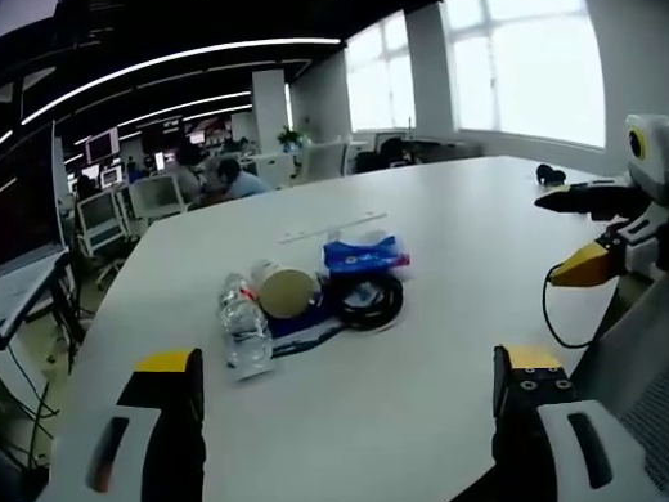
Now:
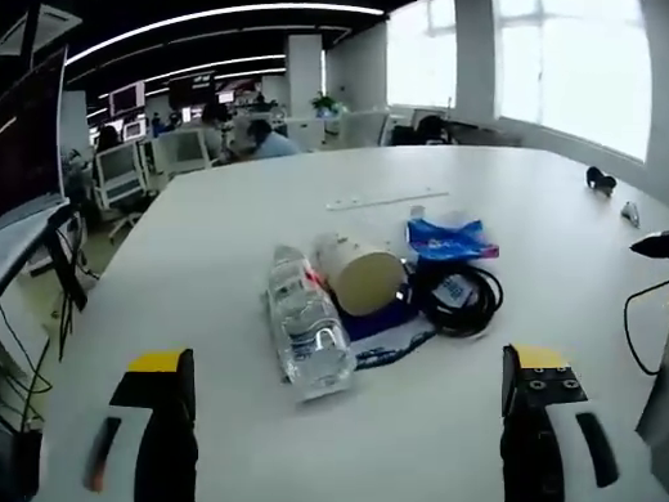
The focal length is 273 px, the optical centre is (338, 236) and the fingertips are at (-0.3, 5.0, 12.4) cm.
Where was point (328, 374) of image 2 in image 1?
[257, 359]
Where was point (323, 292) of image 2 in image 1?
[252, 302]
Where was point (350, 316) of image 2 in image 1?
[275, 318]
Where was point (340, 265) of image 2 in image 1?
[261, 282]
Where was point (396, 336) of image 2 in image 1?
[314, 331]
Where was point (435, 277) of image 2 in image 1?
[347, 285]
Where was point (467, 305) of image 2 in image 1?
[372, 305]
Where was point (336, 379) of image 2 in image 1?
[262, 362]
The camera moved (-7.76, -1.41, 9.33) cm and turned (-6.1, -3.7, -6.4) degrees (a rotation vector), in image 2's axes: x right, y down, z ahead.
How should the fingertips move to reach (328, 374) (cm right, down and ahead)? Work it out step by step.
In image 1: (257, 359)
Lens distortion: too large to triangulate
Depth ≈ 19.7 cm
Right of the camera ≈ -0.8 cm
Down from the camera ≈ 10.9 cm
Offset = (right, down, depth) - fingertips = (-0.8, 10.9, 19.7) - (-0.3, 5.0, 12.4) = (-0.5, 5.9, 7.3) cm
Would the fingertips close on that exact spot? no
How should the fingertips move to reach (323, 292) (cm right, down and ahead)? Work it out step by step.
In image 1: (252, 302)
Lens distortion: too large to triangulate
Depth ≈ 22.6 cm
Right of the camera = (x - centre x) * depth / focal length = (323 - 338) * 22.6 / 273 = -1.2 cm
Down from the camera = (y - centre y) * depth / focal length = (292 - 236) * 22.6 / 273 = 4.6 cm
Offset = (right, down, depth) - fingertips = (-1.2, 4.6, 22.6) - (-0.3, 5.0, 12.4) = (-0.9, -0.4, 10.2) cm
Would the fingertips close on that exact spot? no
